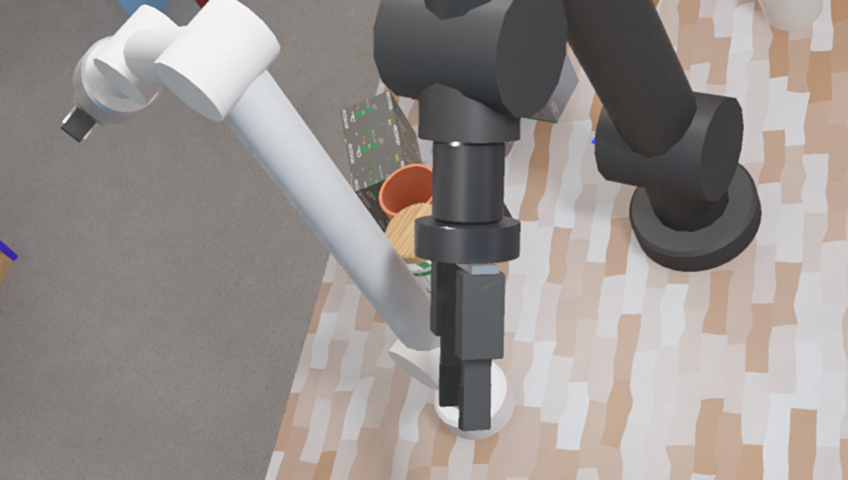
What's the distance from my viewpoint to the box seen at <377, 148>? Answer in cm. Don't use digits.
One hundred thirty-three centimetres.
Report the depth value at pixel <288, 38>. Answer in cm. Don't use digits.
Two hundred ninety-three centimetres.
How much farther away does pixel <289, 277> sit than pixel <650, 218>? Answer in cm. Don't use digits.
One hundred thirty centimetres.
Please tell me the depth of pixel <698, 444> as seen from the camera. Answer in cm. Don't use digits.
One hundred eight centimetres.
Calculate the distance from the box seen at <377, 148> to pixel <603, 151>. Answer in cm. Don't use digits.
Thirty-one centimetres.
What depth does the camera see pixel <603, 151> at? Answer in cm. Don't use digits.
One hundred ten centimetres.
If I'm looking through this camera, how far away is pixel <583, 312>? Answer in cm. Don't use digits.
One hundred twenty centimetres.
